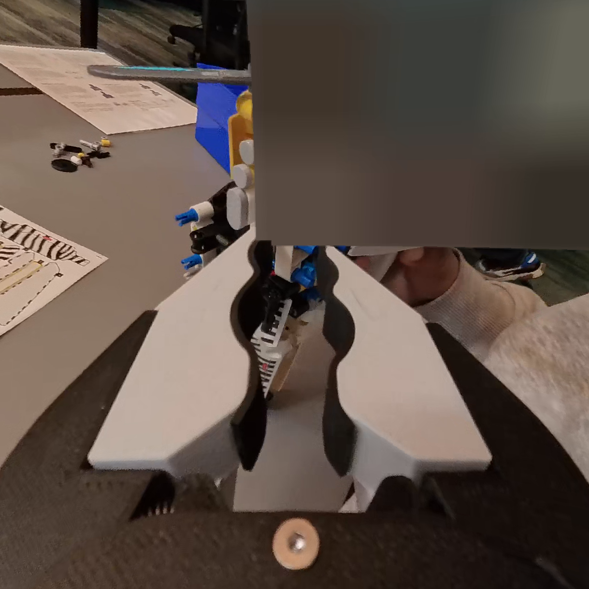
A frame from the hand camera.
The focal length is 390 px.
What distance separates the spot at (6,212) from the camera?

13.4 in

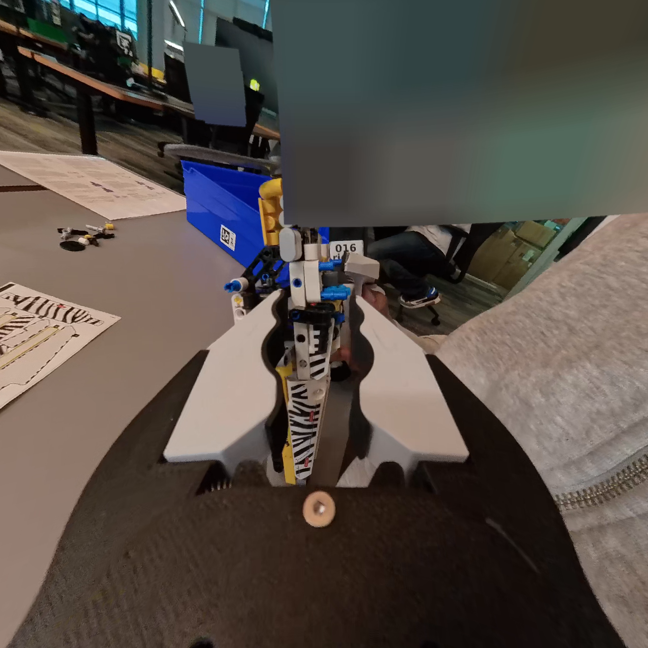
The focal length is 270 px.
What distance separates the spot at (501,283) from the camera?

157.7 in

